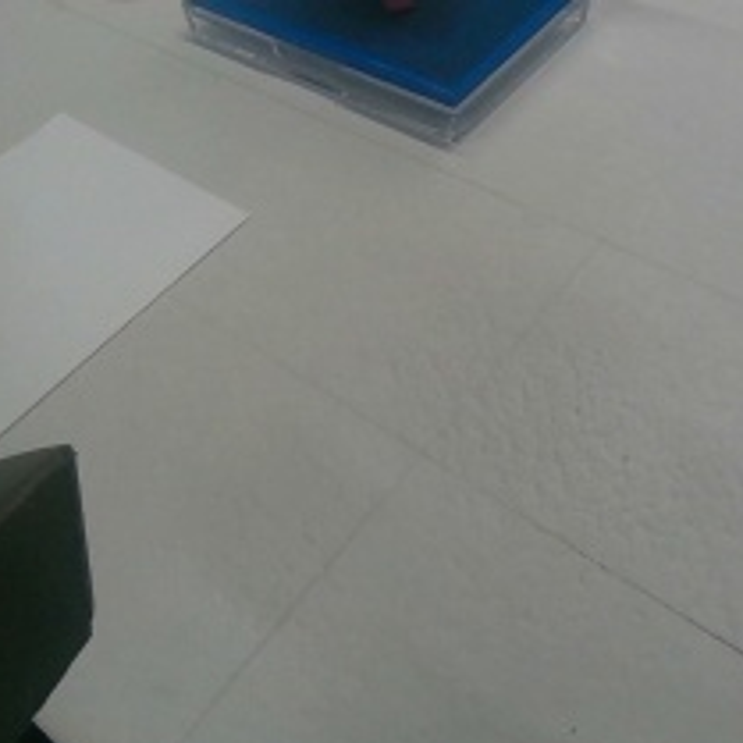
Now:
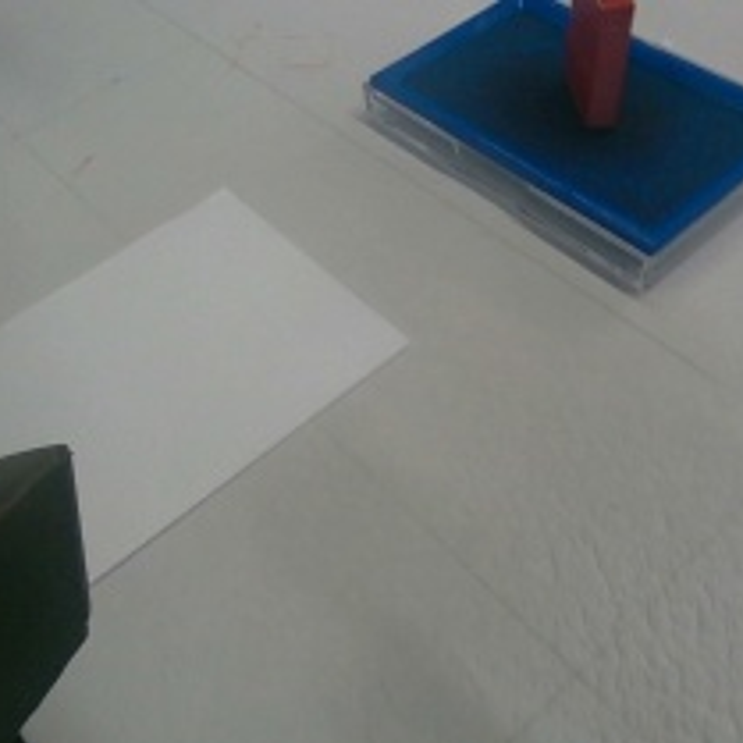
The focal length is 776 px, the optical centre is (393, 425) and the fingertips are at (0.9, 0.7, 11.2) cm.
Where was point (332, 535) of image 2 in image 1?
[192, 381]
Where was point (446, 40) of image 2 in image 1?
out of view
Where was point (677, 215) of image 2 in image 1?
[475, 69]
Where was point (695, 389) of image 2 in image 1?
[506, 215]
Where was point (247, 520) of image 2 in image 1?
[112, 384]
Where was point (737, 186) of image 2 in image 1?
[525, 41]
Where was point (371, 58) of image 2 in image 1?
out of view
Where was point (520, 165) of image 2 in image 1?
[335, 51]
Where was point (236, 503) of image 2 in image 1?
[100, 372]
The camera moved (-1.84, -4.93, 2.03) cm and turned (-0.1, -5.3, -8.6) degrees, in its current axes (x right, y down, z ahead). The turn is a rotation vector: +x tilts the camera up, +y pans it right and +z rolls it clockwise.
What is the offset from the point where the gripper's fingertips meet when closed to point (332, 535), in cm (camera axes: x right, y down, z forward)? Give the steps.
Match in image 1: (192, 381)
Lens distortion: small
Corrected for the turn = (192, 381) rotated by (0.1, 5.3, 8.6) degrees = (275, 357)
Parallax in y = 357 − 535 = -178 px
Pixels from centre = 357 − 425 = -68 px
Depth = (focal length × move down − pixels from centre × move ahead) / parallax = (776 × (-4.93) − (-68) × 2.03) / (-178) = (-3825.68 − (-138.04)) / (-178) = -3687.64 / (-178) = 20.7 cm
Right of the camera = (x − centre x) × depth / focal length = (332 − 393) × 20.7 / 776 = -1.6 cm
Down from the camera = (y − centre y) × depth / focal length = (535 − 425) × 20.7 / 776 = 2.9 cm
Offset = (right, down, depth) − fingertips = (-1.6, 2.9, 20.7) − (0.9, 0.7, 11.2) = (-2.5, 2.2, 9.5) cm
Is that point where the fingertips would close? no
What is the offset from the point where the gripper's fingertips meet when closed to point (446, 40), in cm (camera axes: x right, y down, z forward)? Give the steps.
Match in image 1: out of view, so can't triangulate
Depth by eye ≈ 29.9 cm
Right of the camera = (x − centre x) × depth / focal length = (446 − 393) × 29.9 / 776 = 2.0 cm
Down from the camera = (y − centre y) × depth / focal length = (40 − 425) × 29.9 / 776 = -14.8 cm
Offset = (right, down, depth) − fingertips = (2.0, -14.8, 29.9) − (0.9, 0.7, 11.2) = (1.1, -15.5, 18.7) cm
Is that point where the fingertips would close? no
